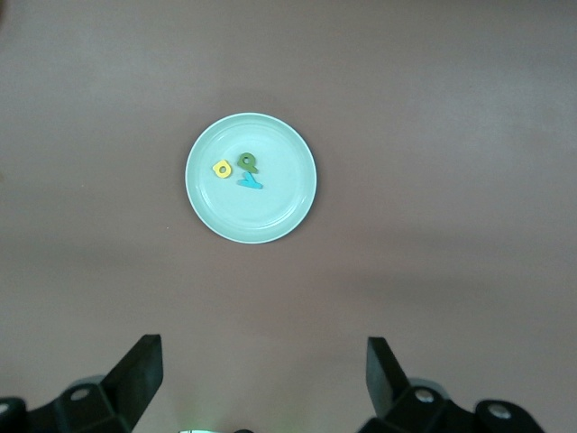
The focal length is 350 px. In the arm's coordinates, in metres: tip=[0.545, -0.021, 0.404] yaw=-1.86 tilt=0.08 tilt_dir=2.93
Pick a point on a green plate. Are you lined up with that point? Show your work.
Green plate: at (270, 218)
Where the gripper would land: (279, 205)
Offset right in the picture ≈ -0.014 m
Offset up in the picture ≈ -0.022 m
Picture right, in the arm's axes = (cos(yaw), sin(yaw)) = (cos(-1.86), sin(-1.86)) = (-0.285, -0.958)
Picture up, in the arm's axes = (-sin(yaw), cos(yaw)) = (0.958, -0.285)
Move = offset right * picture right + offset up * picture up = -0.014 * (-0.285, -0.958) + (-0.022) * (0.958, -0.285) = (-0.017, 0.020) m
New position = tip + move = (0.545, -0.021) + (-0.017, 0.020) = (0.528, -0.001) m
Length of the move = sqrt((-0.017)^2 + 0.020^2) = 0.026 m
Lined up (within 0.02 m)? 0.026 >= 0.02, so no
